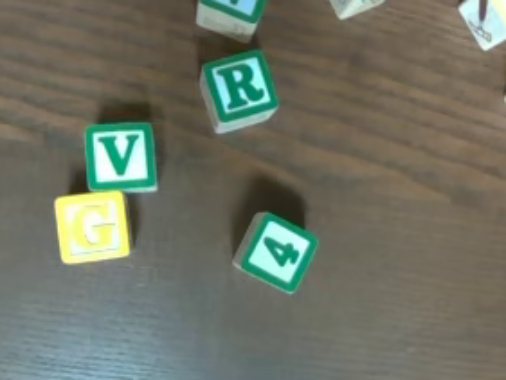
**Question:** For this image, determine the depth of the plain yellow block at pixel <90, 211>.
[A] 264mm
[B] 165mm
**Answer:** [A] 264mm

**Question:** Determine the physical width of the plain yellow block at pixel <90, 211>.
**Answer:** 31mm

